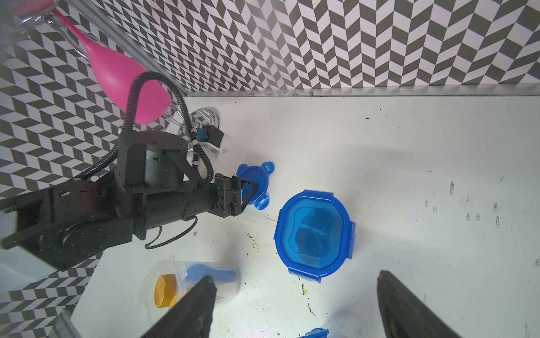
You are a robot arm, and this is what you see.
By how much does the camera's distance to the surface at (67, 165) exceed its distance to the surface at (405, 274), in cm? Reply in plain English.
23.5 cm more distance.

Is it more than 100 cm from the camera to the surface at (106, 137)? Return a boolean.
False

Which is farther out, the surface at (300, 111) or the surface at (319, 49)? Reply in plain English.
The surface at (300, 111) is deeper.

